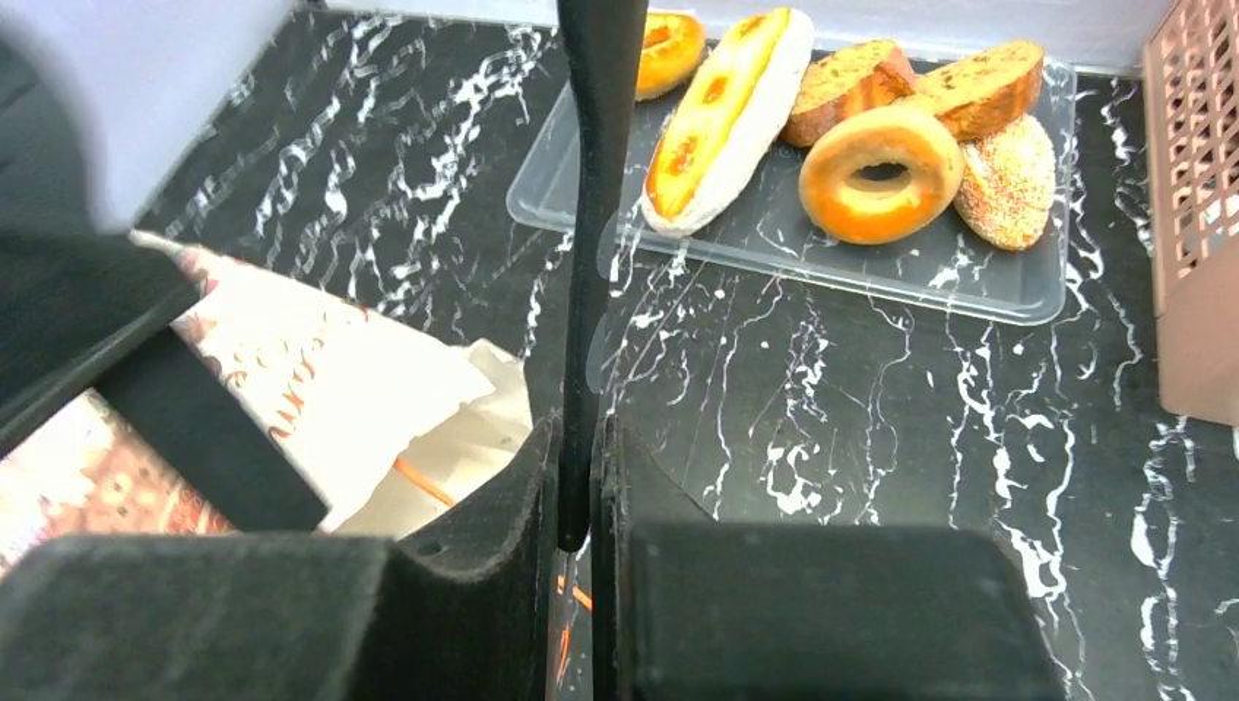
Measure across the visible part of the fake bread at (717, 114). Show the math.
Physical span ~ 7.1 cm
Edge pixels: (684, 97), (769, 143)
Apparent span = sqrt((769 - 684)**2 + (143 - 97)**2) = 97 px
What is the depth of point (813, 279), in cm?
43.0
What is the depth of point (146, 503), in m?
0.282
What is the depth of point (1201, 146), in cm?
39.7
